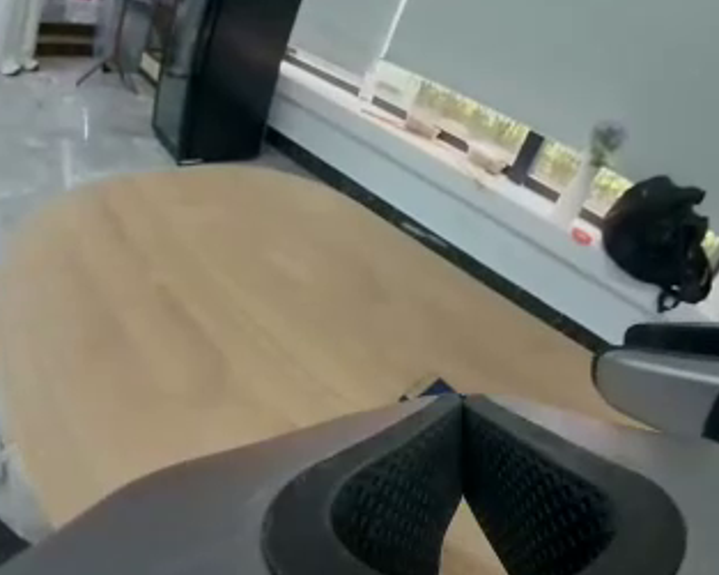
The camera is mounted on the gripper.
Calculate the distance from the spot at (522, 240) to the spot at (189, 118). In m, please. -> Roughly 1.350 metres.
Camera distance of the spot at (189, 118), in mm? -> It's about 1250 millimetres away.
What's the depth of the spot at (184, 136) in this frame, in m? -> I'd estimate 1.294 metres.
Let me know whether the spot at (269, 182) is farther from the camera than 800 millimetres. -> no
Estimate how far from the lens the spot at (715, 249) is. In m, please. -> That's 0.836 metres.
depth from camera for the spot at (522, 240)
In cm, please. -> About 111.4 centimetres.
